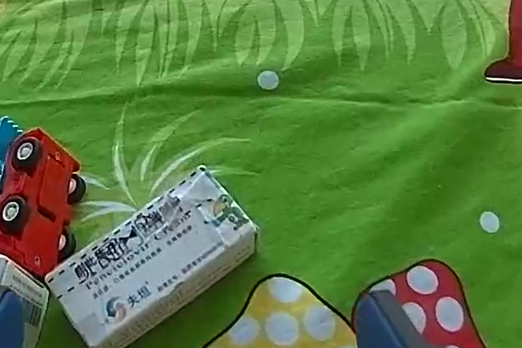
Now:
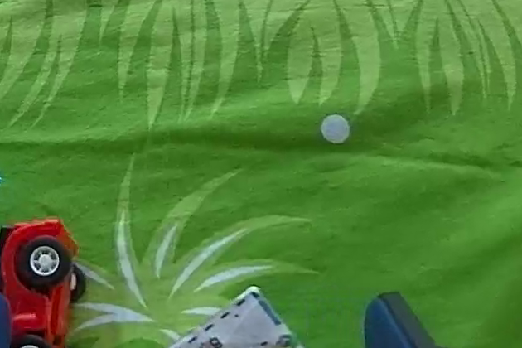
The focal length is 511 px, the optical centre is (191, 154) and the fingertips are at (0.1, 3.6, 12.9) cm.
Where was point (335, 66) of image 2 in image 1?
[270, 40]
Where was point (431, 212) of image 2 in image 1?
[341, 133]
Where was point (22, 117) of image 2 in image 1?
[46, 84]
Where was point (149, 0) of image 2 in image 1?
[138, 4]
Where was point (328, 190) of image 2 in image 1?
[263, 120]
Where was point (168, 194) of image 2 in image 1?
[150, 127]
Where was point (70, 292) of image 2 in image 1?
[73, 191]
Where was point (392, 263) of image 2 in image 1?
[312, 166]
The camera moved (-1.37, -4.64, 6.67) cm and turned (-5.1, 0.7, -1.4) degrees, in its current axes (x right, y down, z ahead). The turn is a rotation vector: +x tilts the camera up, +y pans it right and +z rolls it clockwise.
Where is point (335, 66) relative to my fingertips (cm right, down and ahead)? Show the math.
Match in image 1: (270, 40)
Lens distortion: small
With the camera's turn undone = (270, 40) rotated by (5.1, -0.7, 1.4) degrees = (269, -7)
Parallax in y = -7 − 66 = -73 px
Pixels from centre = -7 − 154 = -161 px
Depth = (focal length × move down − pixels from centre × move ahead) / parallax = (511 × (-4.64) − (-161) × 6.67) / (-73) = (-2371.04 − (-1073.87)) / (-73) = -1297.17 / (-73) = 17.8 cm
Right of the camera ≈ 5.2 cm
Down from the camera ≈ -3.2 cm
From the fingertips = (right, down, depth) − fingertips = (5.2, -3.2, 17.8) − (0.1, 3.6, 12.9) = (5.1, -6.8, 4.9) cm
Between the fingers? no
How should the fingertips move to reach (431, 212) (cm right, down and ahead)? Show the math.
Match in image 1: (341, 133)
Lens distortion: large, but it has little effect on this depth
With the camera's turn undone = (341, 133) rotated by (5.1, -0.7, 1.4) degrees = (336, 91)
Parallax in y = 91 − 212 = -121 px
Pixels from centre = 91 − 154 = -63 px
Depth = (focal length × move down − pixels from centre × move ahead) / parallax = (511 × (-4.64) − (-63) × 6.67) / (-121) = (-2371.04 − (-420.21)) / (-121) = -1950.83 / (-121) = 16.1 cm
Right of the camera ≈ 8.2 cm
Down from the camera ≈ 2.0 cm
From the fingertips = (right, down, depth) − fingertips = (8.2, 2.0, 16.1) − (0.1, 3.6, 12.9) = (8.1, -1.6, 3.2) cm
Between the fingers? no
